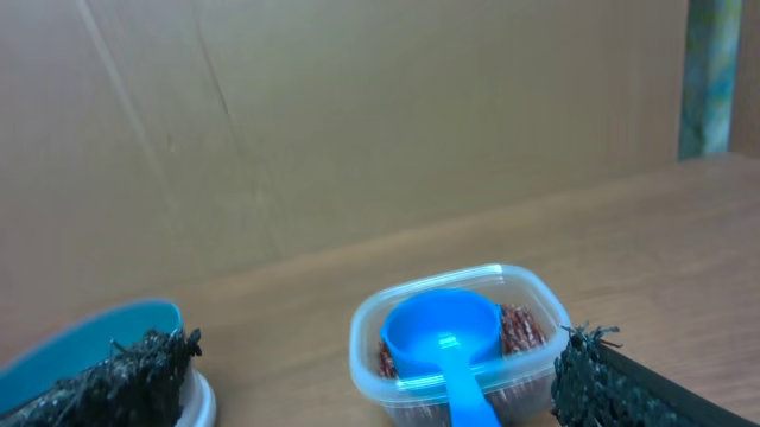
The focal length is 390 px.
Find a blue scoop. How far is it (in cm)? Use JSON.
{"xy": [442, 327], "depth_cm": 33.0}
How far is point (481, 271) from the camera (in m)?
0.342
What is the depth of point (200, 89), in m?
0.553
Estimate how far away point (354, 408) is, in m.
0.331
